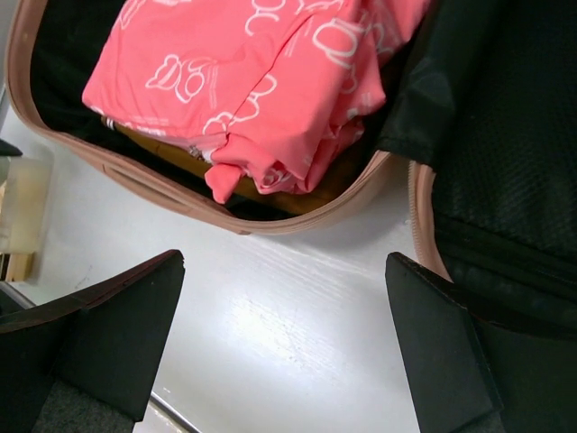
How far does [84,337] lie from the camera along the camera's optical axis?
82 millimetres

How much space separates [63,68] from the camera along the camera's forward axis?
35.6 cm

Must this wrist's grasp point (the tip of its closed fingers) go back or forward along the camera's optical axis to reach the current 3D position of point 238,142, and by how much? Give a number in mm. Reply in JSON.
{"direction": "forward", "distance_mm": 61}

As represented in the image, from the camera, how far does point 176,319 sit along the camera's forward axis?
385 mm

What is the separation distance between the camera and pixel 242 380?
349 millimetres

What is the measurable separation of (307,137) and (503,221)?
119 mm

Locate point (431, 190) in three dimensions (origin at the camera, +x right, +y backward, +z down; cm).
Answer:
(7.7, -20.1, -1.3)

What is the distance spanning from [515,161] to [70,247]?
498mm

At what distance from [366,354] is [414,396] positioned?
0.203 metres

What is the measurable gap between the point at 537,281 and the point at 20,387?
218 mm

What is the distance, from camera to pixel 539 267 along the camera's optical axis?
188mm

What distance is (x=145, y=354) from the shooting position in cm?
11.4

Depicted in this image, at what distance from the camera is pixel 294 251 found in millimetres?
340

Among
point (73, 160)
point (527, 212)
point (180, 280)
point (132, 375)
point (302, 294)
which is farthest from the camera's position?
point (73, 160)

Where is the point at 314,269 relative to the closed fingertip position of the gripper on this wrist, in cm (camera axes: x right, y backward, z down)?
(2.2, -18.2, 3.3)

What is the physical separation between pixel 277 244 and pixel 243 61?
18.0 cm

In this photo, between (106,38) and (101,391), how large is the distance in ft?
1.248

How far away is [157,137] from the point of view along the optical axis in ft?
0.899

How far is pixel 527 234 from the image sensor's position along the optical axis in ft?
0.629

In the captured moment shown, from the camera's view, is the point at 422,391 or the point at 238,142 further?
the point at 238,142

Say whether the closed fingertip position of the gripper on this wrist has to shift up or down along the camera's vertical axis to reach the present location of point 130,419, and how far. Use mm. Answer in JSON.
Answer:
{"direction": "down", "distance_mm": 42}

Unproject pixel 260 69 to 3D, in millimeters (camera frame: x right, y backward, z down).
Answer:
(-22, -211, -86)

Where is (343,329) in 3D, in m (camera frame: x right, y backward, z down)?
(0.042, -0.316, 0.104)

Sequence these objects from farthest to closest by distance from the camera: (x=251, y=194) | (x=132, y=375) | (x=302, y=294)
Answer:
(x=302, y=294) > (x=251, y=194) > (x=132, y=375)

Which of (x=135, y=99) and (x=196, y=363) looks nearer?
(x=135, y=99)

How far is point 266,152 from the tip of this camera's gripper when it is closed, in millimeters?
73

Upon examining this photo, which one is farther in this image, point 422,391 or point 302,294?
point 302,294
